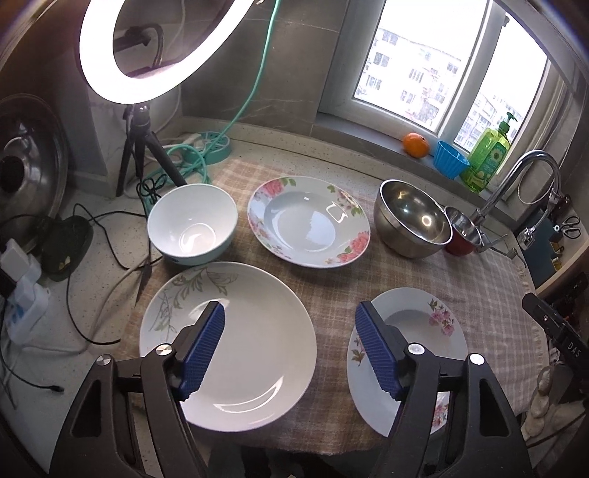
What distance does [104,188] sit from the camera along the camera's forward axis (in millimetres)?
329

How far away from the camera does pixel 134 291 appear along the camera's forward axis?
0.257 meters

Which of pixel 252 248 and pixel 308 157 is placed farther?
pixel 308 157

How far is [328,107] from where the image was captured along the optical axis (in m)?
0.544

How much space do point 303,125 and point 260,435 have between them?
23.06 inches

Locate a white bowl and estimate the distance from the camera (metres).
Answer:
[191,224], 0.278 metres

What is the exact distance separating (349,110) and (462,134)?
1.284 ft

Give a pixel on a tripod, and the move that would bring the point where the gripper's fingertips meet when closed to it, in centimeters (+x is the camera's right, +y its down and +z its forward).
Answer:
[141,125], offset (-21.2, -20.4, 10.9)

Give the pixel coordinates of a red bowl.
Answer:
(462, 235)

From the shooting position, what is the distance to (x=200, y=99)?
465 millimetres

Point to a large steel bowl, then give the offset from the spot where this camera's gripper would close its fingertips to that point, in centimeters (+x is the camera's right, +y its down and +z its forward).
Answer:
(412, 217), offset (22.1, -8.3, 23.4)

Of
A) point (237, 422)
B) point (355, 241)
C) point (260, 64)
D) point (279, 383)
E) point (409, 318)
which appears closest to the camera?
point (237, 422)

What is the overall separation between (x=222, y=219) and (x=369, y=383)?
258mm

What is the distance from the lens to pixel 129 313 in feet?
0.776

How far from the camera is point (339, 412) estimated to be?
195mm

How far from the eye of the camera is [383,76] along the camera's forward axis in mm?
462

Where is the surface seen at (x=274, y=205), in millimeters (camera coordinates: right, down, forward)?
(-24, -60, 341)

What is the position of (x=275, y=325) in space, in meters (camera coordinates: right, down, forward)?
(-0.017, 0.092, 0.244)

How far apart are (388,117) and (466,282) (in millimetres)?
478

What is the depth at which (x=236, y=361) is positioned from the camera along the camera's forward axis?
0.213m

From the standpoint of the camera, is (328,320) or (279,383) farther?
(328,320)
